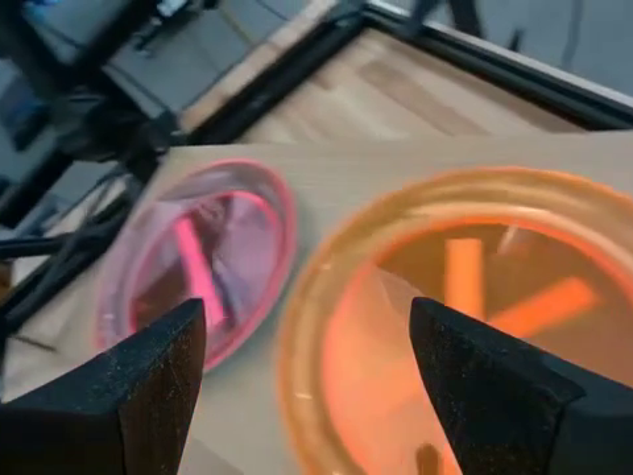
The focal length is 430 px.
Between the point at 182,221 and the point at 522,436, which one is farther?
the point at 182,221

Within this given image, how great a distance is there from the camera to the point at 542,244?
0.614 ft

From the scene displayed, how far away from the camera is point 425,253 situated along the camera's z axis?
0.209 meters

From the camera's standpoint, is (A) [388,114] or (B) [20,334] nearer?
(A) [388,114]

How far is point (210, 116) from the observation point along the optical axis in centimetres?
64.3

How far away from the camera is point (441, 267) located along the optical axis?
0.667 feet

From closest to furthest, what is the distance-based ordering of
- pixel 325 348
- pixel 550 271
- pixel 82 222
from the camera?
pixel 550 271
pixel 325 348
pixel 82 222

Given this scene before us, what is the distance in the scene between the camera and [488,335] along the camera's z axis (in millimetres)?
85

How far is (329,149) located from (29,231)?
0.799 metres

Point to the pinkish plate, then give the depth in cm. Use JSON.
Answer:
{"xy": [202, 264], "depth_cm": 27.3}

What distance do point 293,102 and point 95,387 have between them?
1.855 ft

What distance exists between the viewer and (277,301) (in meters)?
0.230

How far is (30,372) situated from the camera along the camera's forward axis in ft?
1.810

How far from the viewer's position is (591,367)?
16.2cm

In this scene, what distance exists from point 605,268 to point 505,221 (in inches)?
1.62

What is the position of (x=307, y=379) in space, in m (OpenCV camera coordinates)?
(-0.004, 0.066, 0.199)

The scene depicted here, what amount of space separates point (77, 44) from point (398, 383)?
87.2cm

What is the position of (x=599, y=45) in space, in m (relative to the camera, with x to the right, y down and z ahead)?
(0.817, -0.558, 1.320)
